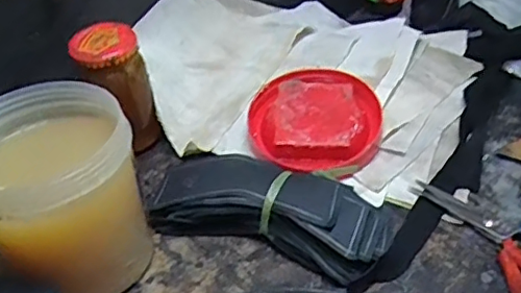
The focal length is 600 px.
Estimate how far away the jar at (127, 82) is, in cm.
55.6
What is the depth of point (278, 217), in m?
0.46
